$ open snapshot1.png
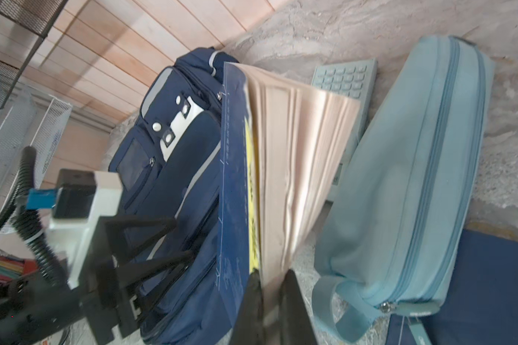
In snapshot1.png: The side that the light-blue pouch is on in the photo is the right.
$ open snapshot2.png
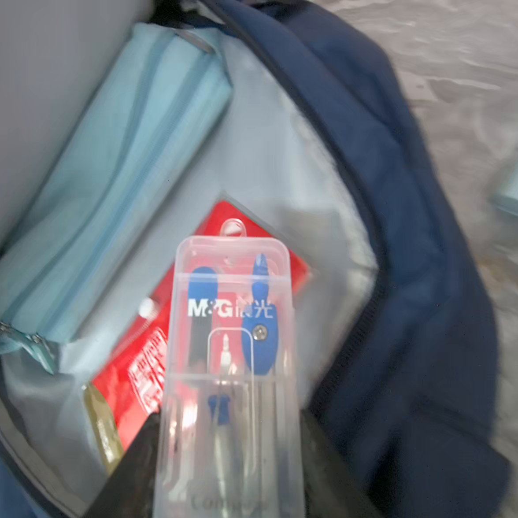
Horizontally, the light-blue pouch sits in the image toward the left.
